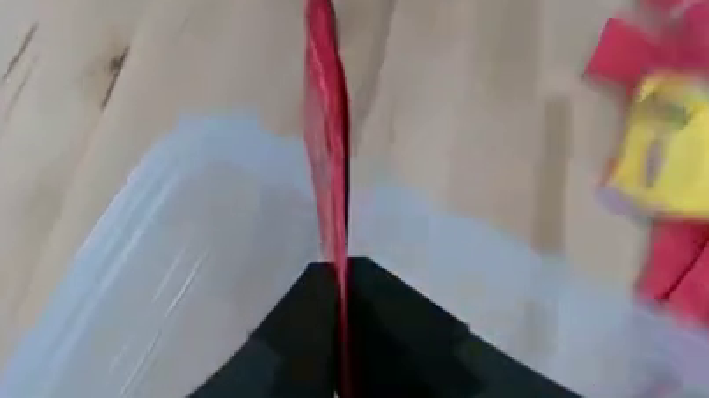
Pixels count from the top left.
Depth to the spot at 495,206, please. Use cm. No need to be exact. Its depth is about 29 centimetres.
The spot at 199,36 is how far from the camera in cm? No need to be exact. 30 centimetres from the camera.
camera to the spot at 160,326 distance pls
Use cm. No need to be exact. Somewhere near 24 centimetres.
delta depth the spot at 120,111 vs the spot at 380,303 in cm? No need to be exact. The spot at 120,111 is farther by 19 centimetres.
